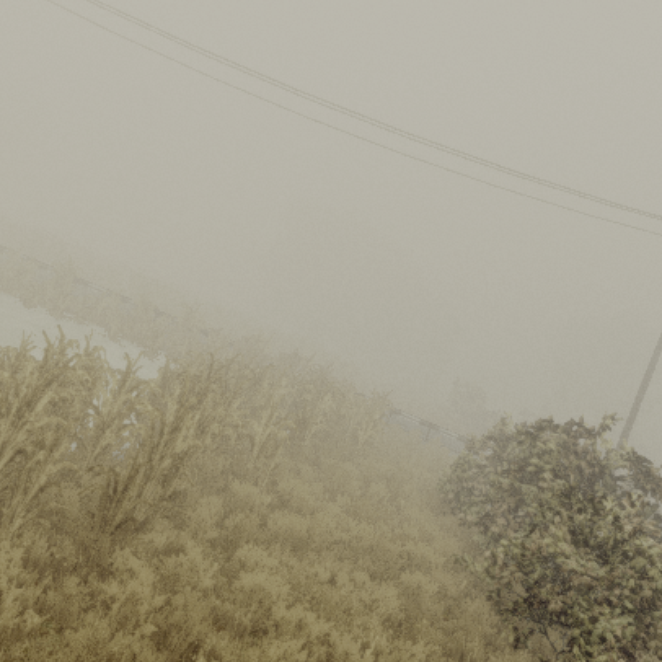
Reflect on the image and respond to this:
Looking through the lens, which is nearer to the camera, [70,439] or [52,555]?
[52,555]

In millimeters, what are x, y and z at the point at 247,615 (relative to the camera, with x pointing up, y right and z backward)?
(-3169, -930, -6485)

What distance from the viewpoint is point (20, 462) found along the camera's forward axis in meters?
6.66

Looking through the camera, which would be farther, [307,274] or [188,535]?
[307,274]

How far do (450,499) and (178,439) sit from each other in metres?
8.83

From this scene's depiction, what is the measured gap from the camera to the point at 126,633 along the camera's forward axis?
5.03 meters

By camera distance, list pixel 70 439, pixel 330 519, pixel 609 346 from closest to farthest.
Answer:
pixel 70 439, pixel 330 519, pixel 609 346

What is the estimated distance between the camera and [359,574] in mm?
8139

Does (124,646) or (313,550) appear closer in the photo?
(124,646)

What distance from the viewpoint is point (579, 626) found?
6.78 metres

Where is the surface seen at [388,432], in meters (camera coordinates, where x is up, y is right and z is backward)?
(-4.23, 2.56, -23.19)

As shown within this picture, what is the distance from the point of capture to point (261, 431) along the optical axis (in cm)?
1051

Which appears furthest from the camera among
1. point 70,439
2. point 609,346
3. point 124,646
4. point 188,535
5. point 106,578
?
point 609,346

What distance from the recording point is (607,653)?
664 centimetres

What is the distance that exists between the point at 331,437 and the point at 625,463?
804cm

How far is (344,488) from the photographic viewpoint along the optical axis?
39.1 ft

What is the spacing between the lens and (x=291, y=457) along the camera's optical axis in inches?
481

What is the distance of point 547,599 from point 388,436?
598 inches

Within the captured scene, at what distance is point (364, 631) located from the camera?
22.6ft
